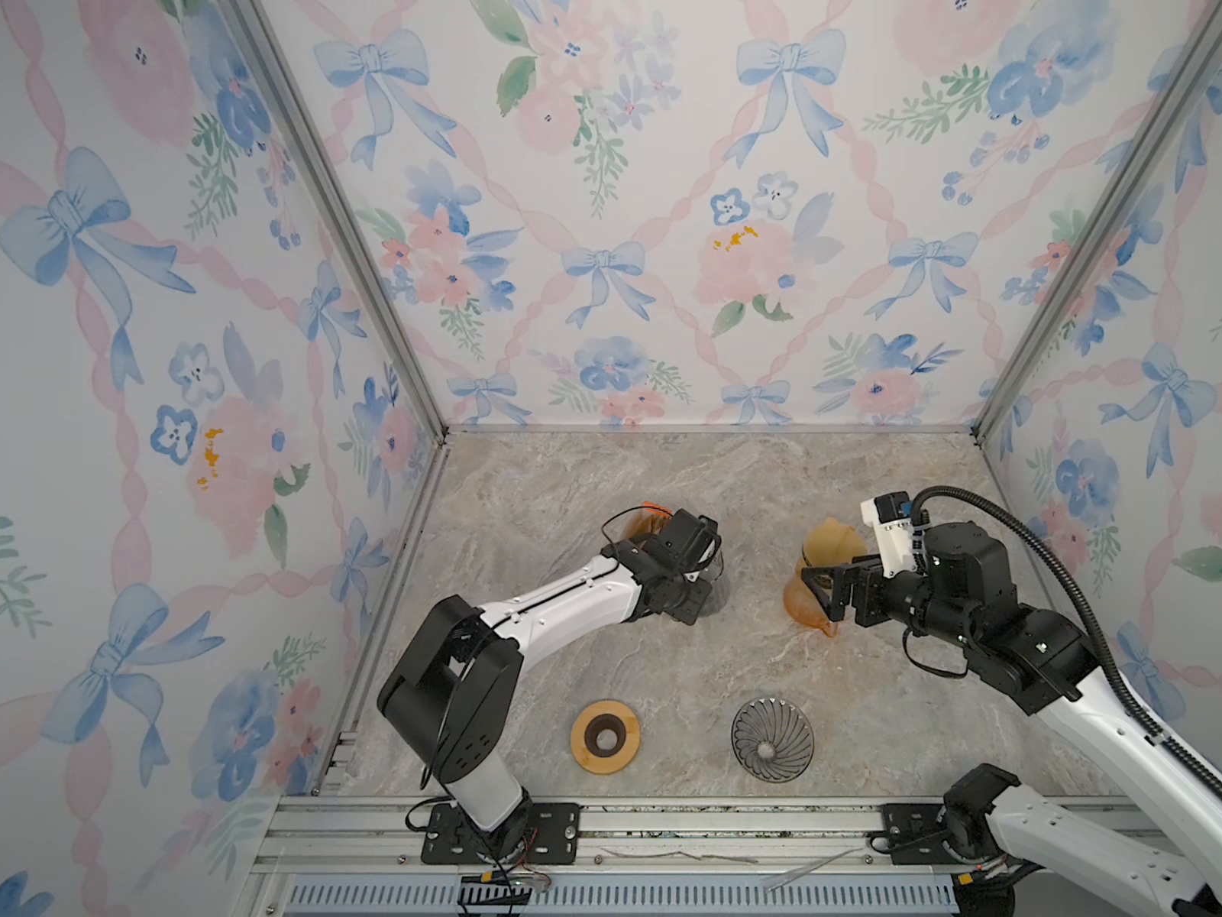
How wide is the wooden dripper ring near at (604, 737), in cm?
9.6
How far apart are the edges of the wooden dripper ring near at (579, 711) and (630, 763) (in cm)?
10.3
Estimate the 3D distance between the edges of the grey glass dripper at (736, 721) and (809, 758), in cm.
10.6
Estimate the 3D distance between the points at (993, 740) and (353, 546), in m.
1.058
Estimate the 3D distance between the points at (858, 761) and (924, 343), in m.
0.784
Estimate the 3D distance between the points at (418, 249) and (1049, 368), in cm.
116.6
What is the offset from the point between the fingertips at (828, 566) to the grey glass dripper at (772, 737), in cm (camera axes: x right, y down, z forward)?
-5.8, 25.6, 8.2
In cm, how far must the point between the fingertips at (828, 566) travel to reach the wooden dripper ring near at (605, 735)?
41.2
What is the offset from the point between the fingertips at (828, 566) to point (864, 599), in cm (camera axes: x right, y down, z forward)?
1.1, 2.1, -10.8
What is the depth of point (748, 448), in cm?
122.1
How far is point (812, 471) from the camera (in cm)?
118.1
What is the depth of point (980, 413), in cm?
125.7
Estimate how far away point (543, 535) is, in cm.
106.8
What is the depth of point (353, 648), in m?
0.972
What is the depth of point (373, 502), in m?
1.046
